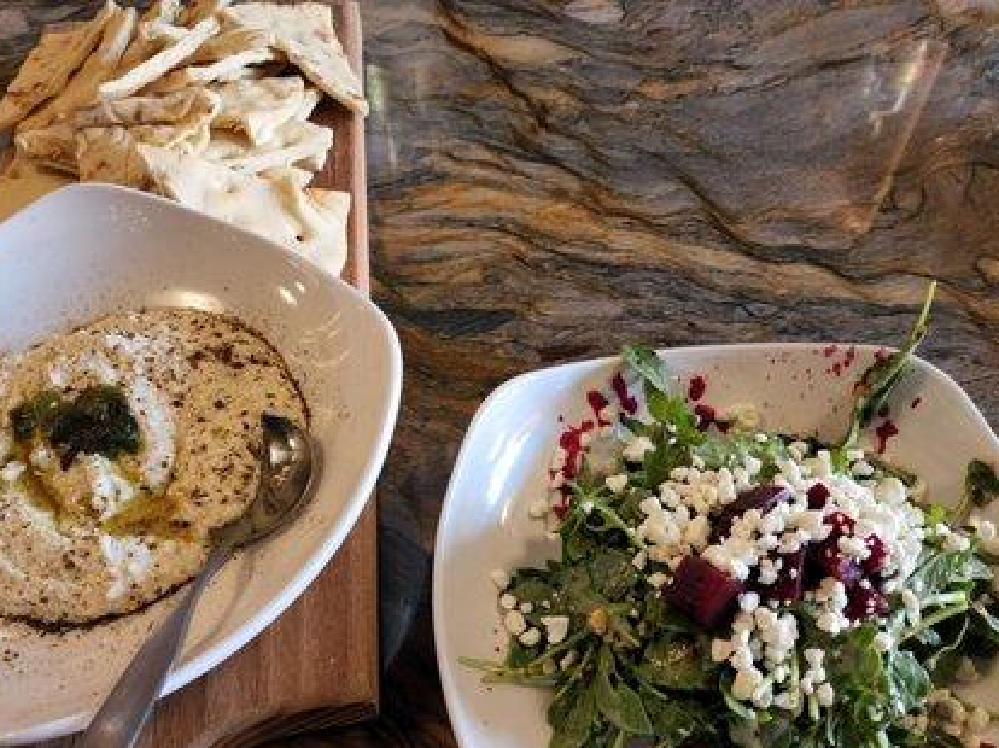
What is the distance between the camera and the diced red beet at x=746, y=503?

Close to 47.8 centimeters.

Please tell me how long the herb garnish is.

4.2 centimeters or so.

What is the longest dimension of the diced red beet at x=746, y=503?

2.5 centimeters or so.

